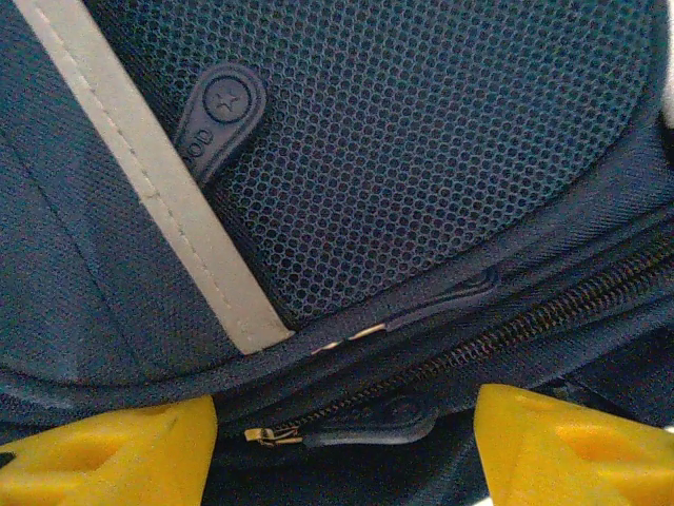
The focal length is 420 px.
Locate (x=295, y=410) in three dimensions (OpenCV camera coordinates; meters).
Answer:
(-0.010, 0.038, 0.100)

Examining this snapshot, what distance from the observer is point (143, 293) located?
0.083 m

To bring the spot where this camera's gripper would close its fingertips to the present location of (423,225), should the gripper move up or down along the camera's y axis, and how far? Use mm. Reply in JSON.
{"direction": "up", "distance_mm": 41}

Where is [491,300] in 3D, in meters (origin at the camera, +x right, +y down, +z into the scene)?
(0.036, 0.011, 0.097)

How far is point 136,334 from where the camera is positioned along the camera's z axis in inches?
3.30

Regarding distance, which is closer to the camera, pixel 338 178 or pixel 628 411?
pixel 338 178

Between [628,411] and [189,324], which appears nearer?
[189,324]

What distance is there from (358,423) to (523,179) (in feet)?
0.222

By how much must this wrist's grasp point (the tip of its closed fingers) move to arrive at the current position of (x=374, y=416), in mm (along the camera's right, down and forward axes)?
(7, 5, 7)

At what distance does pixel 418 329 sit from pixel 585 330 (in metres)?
0.042

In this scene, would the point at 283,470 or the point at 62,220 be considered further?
the point at 283,470

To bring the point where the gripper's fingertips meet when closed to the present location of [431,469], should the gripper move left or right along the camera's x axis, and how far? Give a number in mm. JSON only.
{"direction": "right", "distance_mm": 24}

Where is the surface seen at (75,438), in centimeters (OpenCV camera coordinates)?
(-4.5, 3.2, 7.0)

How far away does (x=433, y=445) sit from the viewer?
0.111 meters

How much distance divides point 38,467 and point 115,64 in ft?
0.222

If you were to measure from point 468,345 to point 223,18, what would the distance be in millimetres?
88

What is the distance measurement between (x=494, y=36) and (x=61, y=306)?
0.340 feet

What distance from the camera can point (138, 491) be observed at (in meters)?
0.062

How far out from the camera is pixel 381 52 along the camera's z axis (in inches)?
3.24

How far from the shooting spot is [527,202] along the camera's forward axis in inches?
3.46

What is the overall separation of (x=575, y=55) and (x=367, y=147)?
0.159ft

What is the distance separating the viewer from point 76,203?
8.0cm

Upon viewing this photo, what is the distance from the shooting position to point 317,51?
3.22 inches

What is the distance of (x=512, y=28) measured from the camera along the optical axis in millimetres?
85

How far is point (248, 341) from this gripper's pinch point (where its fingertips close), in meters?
0.027
